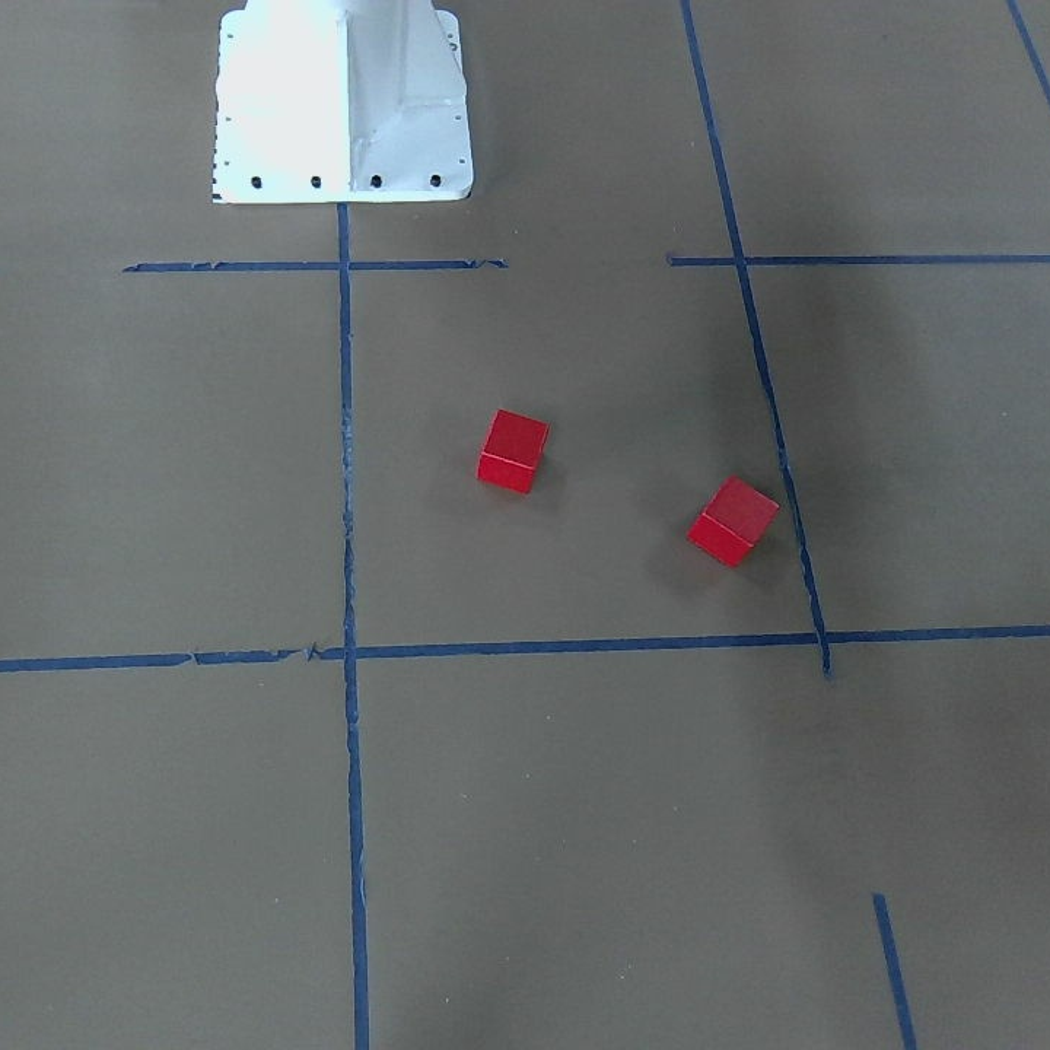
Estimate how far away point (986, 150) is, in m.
1.103
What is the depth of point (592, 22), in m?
1.145
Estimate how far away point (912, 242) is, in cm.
104.6
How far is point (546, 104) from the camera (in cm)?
110.3
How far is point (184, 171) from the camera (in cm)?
103.7
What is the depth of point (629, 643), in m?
0.850
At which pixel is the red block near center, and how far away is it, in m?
(512, 452), 0.862 m
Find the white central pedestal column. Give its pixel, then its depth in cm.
(317, 99), 100.2 cm
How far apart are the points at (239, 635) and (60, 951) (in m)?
0.268
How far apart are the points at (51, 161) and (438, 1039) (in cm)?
89.3
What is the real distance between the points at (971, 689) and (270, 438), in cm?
64.3
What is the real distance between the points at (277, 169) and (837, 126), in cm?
61.6
